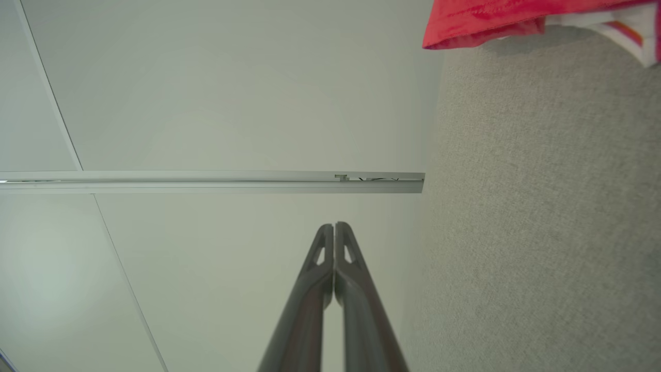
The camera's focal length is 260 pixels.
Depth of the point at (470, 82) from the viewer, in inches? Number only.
10.2
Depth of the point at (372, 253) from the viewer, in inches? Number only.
33.5
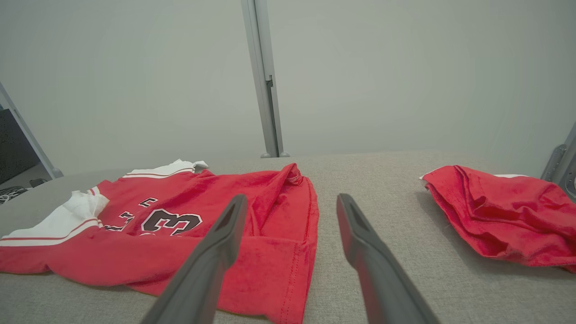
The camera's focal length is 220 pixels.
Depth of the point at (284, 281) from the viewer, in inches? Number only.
7.8
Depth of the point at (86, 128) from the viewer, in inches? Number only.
34.0
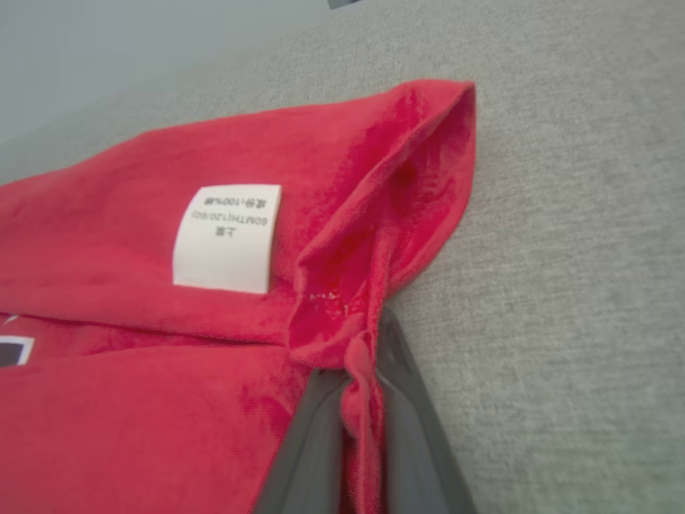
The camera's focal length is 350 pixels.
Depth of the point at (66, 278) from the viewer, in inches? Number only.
5.1
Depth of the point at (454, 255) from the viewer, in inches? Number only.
3.8
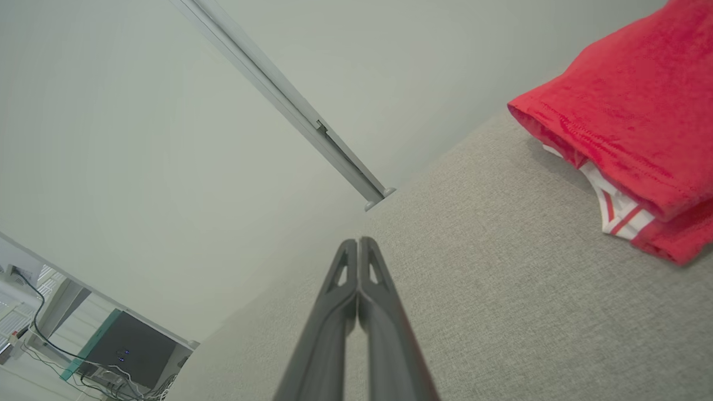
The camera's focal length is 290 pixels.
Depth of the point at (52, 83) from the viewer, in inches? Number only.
28.5
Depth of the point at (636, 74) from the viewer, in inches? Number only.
8.0
